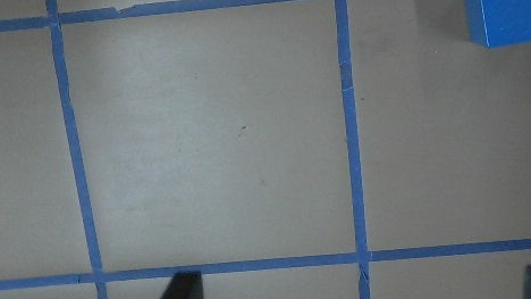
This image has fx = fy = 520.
Lining the jaws up with the blue block requires a translation of 124 mm right and 96 mm up.
The along-axis distance from the fingertips to the blue block works out to 236 mm.
